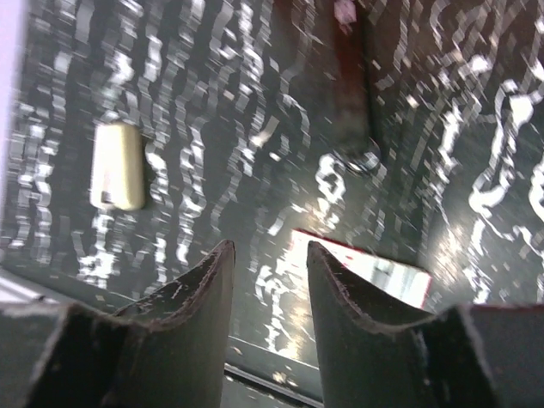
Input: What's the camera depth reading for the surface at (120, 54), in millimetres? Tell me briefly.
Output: Maybe 443 millimeters.
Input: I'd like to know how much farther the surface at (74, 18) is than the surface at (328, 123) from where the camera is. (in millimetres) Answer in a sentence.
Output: It's 163 millimeters deeper.
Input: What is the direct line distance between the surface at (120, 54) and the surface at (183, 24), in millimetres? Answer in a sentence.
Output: My estimate is 104 millimeters.
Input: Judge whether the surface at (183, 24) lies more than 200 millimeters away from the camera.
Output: Yes.
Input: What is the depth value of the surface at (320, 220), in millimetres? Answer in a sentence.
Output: Its depth is about 322 millimeters.
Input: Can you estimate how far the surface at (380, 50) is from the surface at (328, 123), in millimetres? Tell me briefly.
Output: Approximately 79 millimeters.
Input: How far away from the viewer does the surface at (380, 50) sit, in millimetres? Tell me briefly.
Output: Looks like 304 millimeters.
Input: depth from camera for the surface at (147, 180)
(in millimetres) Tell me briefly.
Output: Maybe 416 millimeters.
